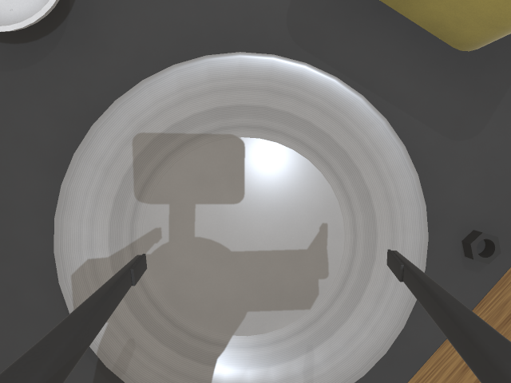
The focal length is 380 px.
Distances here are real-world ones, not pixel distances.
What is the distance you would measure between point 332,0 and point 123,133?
6.23 inches

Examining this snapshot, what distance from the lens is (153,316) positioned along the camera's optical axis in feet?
0.817

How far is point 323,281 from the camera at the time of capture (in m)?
0.257

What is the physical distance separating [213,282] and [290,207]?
0.071 metres

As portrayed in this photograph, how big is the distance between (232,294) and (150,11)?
0.624 ft

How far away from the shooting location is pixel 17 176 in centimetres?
24.6

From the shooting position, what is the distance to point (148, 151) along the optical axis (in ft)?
0.783

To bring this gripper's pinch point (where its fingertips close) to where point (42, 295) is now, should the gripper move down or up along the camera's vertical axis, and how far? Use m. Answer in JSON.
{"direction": "down", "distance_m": 0.040}

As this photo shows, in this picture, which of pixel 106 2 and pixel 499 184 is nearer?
pixel 106 2

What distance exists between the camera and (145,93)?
8.94 inches

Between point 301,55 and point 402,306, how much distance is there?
174 millimetres

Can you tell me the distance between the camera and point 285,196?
25.1 cm

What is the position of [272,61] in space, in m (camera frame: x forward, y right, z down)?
(0.229, 0.010, -0.078)

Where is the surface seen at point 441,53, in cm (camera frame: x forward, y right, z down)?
(25.3, 12.3, -9.2)

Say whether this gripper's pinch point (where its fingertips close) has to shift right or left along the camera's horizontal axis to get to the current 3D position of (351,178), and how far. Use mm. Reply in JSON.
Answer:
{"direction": "right", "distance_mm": 58}

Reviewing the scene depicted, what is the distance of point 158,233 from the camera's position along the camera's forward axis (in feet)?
0.817

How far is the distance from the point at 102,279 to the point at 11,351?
85 millimetres

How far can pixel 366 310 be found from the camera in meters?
0.250

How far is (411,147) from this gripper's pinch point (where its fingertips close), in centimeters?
15.1

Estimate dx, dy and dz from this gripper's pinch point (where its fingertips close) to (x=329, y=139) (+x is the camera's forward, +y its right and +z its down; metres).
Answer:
(0.082, 0.043, -0.062)

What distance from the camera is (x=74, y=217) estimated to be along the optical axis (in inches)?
9.15

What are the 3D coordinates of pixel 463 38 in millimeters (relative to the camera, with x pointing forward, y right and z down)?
(238, 130, -96)

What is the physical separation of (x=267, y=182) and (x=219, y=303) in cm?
8.7
